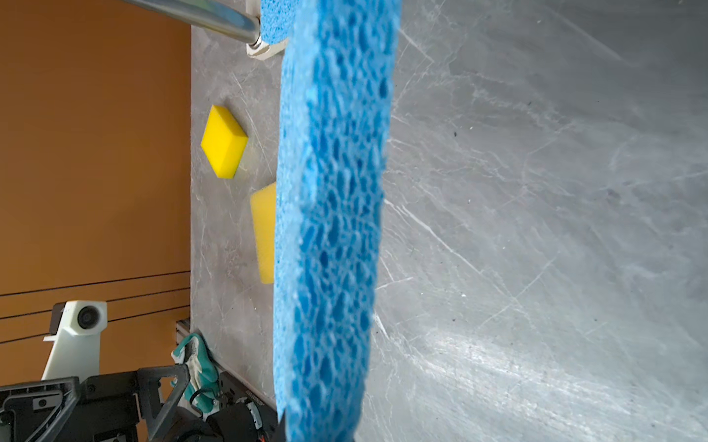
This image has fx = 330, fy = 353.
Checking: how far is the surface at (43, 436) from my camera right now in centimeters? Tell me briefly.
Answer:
Estimated at 20.1 cm.
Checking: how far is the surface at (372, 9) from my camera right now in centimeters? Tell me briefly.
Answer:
Estimated at 6.2 cm.
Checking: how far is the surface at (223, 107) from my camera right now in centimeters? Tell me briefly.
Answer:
Estimated at 50.4 cm.
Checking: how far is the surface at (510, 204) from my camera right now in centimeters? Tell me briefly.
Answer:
Estimated at 25.4 cm.
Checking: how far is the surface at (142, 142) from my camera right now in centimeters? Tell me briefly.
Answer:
Estimated at 59.8 cm.
